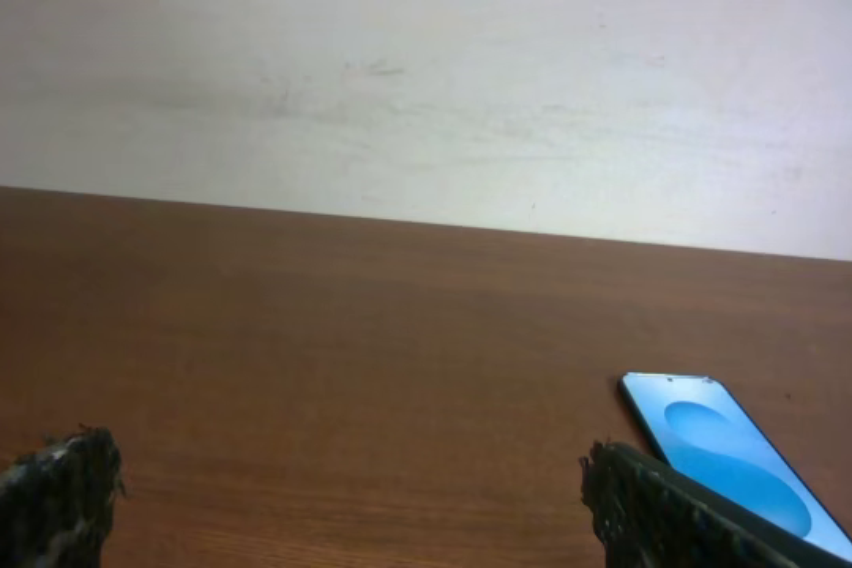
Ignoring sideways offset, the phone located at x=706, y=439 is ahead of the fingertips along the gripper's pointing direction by 179 mm.
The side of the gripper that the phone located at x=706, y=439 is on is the right.
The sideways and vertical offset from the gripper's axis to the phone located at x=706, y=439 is 221 mm right and 160 mm down.
